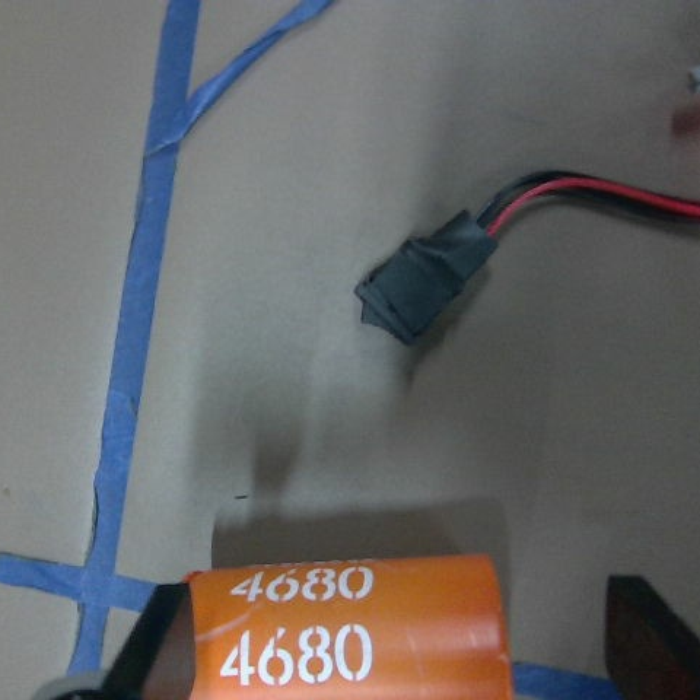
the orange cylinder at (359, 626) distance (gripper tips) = 1.1 cm
